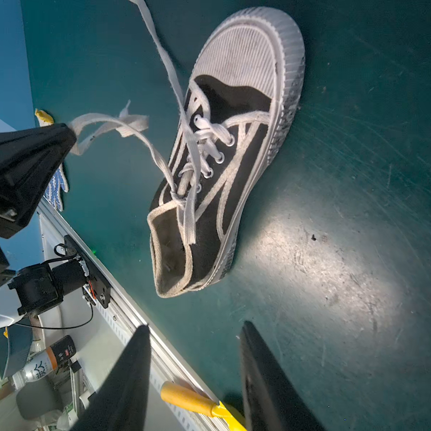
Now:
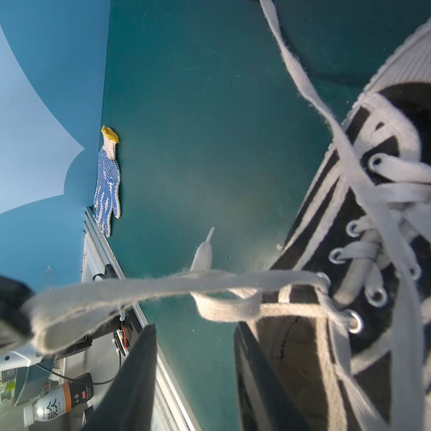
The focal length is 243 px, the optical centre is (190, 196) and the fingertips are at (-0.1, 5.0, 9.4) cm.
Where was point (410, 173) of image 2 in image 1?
[204, 124]
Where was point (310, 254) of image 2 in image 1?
[172, 176]
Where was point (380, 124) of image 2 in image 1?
[195, 98]
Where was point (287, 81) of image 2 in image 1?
[164, 68]
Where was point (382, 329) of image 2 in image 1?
[200, 203]
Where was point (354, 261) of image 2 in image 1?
[185, 173]
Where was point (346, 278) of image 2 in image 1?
[181, 182]
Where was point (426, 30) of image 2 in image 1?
[204, 47]
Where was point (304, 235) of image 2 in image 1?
[170, 166]
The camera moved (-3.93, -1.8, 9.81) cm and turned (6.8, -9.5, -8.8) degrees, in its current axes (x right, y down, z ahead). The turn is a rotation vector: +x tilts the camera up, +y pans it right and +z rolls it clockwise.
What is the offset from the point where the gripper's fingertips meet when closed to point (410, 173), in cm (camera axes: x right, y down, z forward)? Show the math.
In image 1: (204, 124)
Lens distortion: small
Without the rotation = (204, 124) rotated by (-6.8, 9.5, 8.8) degrees = (253, 159)
Shift in x = 253 - 410 = -157 px
Pixels from centre = 253 - 190 = 63 px
Depth = (focal length · move right - pixels from centre · move ahead) / shift = (243 · (-3.93) - 63 · 9.81) / (-157) = (-954.99 - 618.03) / (-157) = -1573.02 / (-157) = 10.0 cm
Right of the camera = (x - centre x) · depth / focal length = (410 - 190) · 10.0 / 243 = 9.1 cm
Down from the camera = (y - centre y) · depth / focal length = (173 - 196) · 10.0 / 243 = -0.9 cm
Offset = (right, down, depth) - fingertips = (9.1, -0.9, 10.0) - (-0.1, 5.0, 9.4) = (9.2, -5.9, 0.6) cm
Would the fingertips close on that exact spot? no
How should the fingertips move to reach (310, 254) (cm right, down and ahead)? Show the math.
In image 1: (172, 176)
Lens distortion: small
Without the rotation = (172, 176) rotated by (-6.8, 9.5, 8.8) degrees = (213, 205)
Shift in x = 213 - 310 = -97 px
Pixels from centre = 213 - 190 = 23 px
Depth = (focal length · move right - pixels from centre · move ahead) / shift = (243 · (-3.93) - 23 · 9.81) / (-97) = (-954.99 - 225.63) / (-97) = -1180.62 / (-97) = 12.2 cm
Right of the camera ≈ 6.0 cm
Down from the camera ≈ 2.7 cm
Offset = (right, down, depth) - fingertips = (6.0, 2.7, 12.2) - (-0.1, 5.0, 9.4) = (6.1, -2.3, 2.8) cm
Would the fingertips close on that exact spot? no
